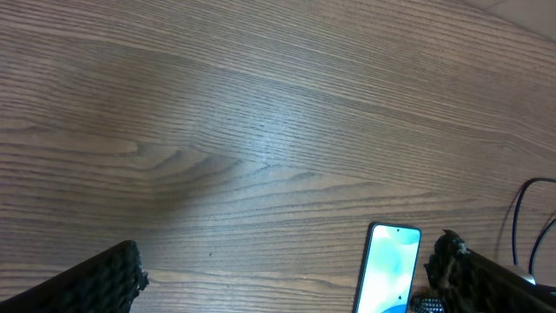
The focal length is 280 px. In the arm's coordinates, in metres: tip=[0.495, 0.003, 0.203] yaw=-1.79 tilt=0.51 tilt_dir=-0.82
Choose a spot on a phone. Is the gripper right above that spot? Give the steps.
Phone: at (388, 269)
Where the gripper would land: (217, 181)
Offset right in the image ≈ 0.210 m
Offset up in the image ≈ -0.117 m
Image right, in the arm's axes = (cos(yaw), sin(yaw)) = (cos(-1.79), sin(-1.79)) = (-0.217, -0.976)
Image up, in the arm's axes = (-sin(yaw), cos(yaw)) = (0.976, -0.217)
Move = offset right × image right + offset up × image up = 0.210 × (-0.217, -0.976) + (-0.117) × (0.976, -0.217) = (-0.160, -0.180) m
Goal = tip + move = (0.495, 0.003) + (-0.160, -0.180) = (0.335, -0.177) m
Distance to move = √((-0.160)² + (-0.180)²) = 0.241 m
Lined up (within 0.02 m)? 0.241 ≥ 0.02, so no
